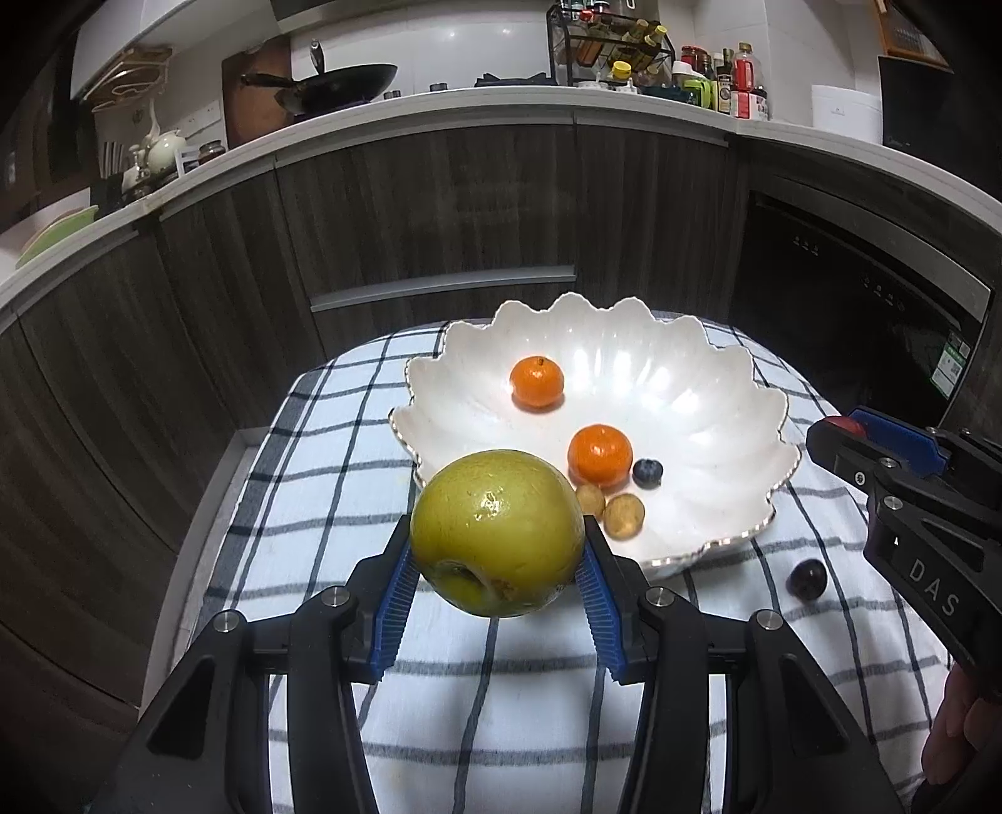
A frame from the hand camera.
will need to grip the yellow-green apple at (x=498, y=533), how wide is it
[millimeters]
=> 45 mm
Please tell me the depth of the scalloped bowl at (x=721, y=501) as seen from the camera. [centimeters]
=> Estimated at 22.5 cm.
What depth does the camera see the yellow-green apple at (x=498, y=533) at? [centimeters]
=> The camera is 8.5 cm from the yellow-green apple at (x=498, y=533).
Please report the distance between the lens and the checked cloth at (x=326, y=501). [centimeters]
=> Looks like 26.9 cm.
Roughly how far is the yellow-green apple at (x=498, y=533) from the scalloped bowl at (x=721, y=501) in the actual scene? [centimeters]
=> About 20.8 cm, straight-line.
